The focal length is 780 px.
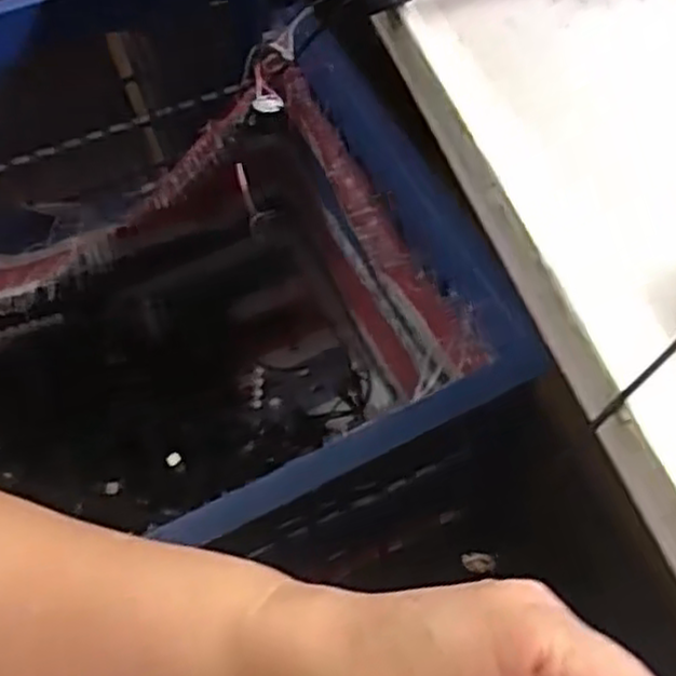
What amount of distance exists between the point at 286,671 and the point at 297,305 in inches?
36.63

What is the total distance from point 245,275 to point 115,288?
0.191m

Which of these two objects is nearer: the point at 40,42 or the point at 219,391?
the point at 40,42

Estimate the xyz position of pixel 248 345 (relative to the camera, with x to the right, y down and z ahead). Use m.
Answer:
(-0.125, 0.007, 1.130)

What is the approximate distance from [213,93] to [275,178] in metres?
0.158

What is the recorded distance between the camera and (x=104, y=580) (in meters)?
0.262

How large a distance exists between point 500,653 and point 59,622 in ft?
0.449

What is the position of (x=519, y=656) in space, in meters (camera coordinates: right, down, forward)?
(0.046, 0.079, 0.202)

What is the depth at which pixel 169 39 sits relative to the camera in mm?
913

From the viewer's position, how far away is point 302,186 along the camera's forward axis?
3.594 ft

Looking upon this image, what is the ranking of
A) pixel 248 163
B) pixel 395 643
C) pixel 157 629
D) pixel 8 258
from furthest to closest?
1. pixel 248 163
2. pixel 8 258
3. pixel 157 629
4. pixel 395 643

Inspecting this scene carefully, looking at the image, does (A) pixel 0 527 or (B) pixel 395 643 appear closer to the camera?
(B) pixel 395 643

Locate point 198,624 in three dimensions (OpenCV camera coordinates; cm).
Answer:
(-4.0, 8.2, 24.1)

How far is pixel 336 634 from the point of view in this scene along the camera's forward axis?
0.223 m

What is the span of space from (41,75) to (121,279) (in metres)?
0.362

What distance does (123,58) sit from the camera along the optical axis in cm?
90.8

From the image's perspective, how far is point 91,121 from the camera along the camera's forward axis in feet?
3.147

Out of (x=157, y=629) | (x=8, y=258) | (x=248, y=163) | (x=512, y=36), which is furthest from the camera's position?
(x=248, y=163)

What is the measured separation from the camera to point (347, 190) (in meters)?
0.745

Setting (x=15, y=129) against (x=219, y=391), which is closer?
(x=15, y=129)

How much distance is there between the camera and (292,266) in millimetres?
1169

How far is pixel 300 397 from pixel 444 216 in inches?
20.01

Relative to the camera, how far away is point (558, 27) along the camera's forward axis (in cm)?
36.5
